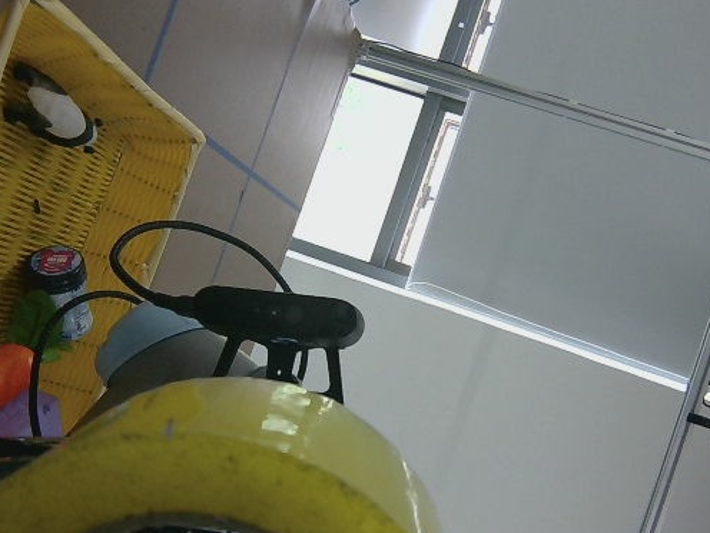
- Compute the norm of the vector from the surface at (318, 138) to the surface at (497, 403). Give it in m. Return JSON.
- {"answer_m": 1.42}
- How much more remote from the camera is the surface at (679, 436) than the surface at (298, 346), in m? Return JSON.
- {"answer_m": 0.95}
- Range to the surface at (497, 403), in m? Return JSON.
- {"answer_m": 2.44}
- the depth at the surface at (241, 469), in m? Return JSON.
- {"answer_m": 0.10}
